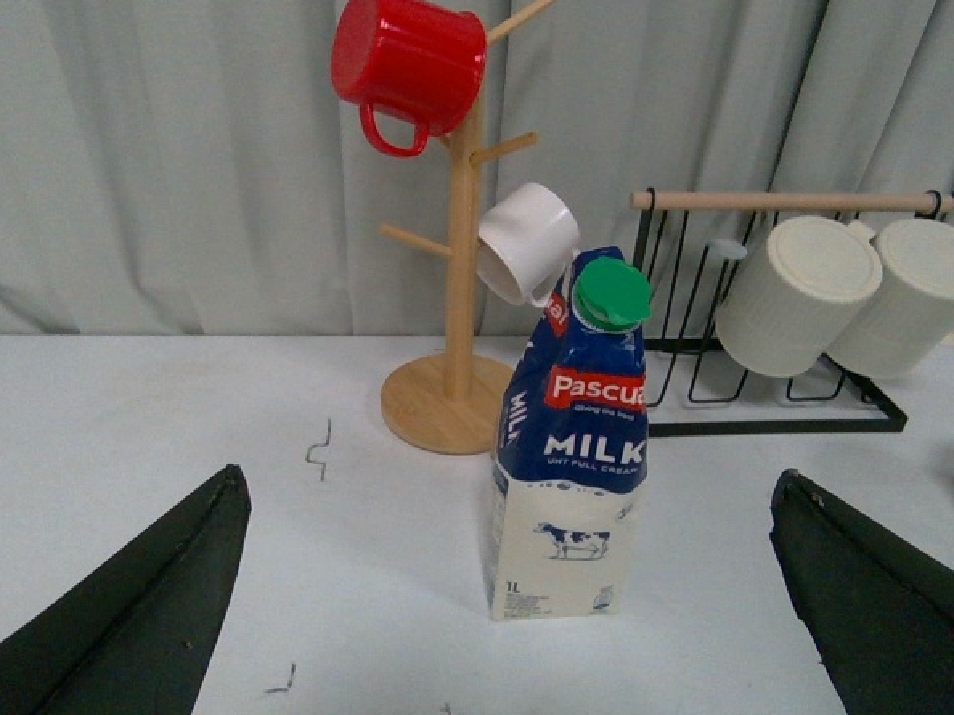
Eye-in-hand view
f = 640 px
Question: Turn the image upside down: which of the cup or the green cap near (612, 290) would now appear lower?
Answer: The cup

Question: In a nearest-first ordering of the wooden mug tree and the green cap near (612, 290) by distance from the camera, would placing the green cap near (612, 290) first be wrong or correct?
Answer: Correct

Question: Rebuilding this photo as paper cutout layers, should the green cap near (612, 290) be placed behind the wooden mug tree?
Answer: No

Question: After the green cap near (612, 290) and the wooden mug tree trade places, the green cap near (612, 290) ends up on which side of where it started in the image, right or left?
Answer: Left

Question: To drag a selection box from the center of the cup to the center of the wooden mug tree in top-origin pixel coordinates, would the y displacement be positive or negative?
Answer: Positive

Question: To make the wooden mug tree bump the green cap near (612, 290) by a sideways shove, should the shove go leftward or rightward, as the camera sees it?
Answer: Rightward

